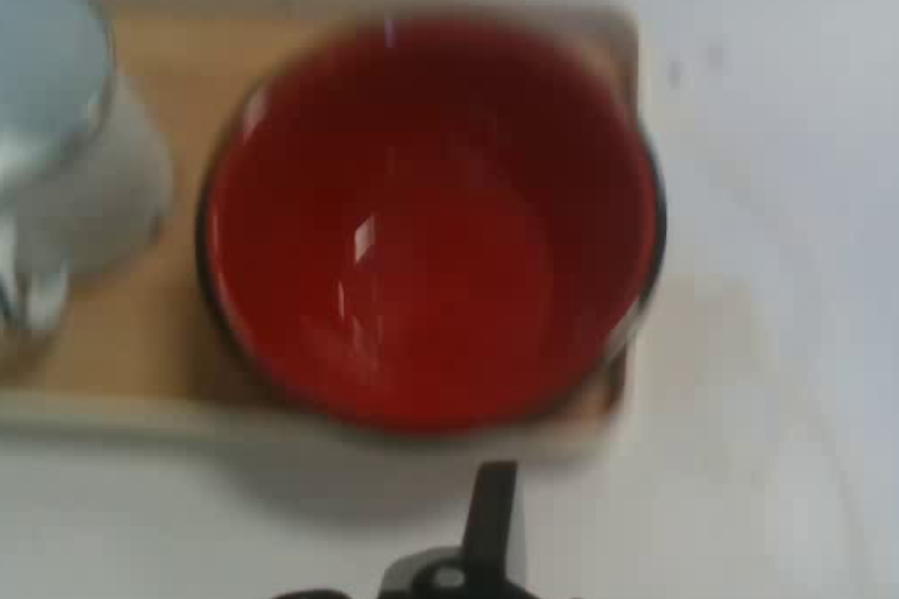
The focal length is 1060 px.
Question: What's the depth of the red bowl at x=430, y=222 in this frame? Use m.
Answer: 0.392

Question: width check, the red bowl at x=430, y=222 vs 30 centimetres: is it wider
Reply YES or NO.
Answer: NO

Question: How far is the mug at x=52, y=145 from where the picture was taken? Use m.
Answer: 0.324

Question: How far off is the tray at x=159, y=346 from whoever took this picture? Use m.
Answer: 0.389

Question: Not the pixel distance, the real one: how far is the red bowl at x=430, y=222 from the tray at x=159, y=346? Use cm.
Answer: 10.8

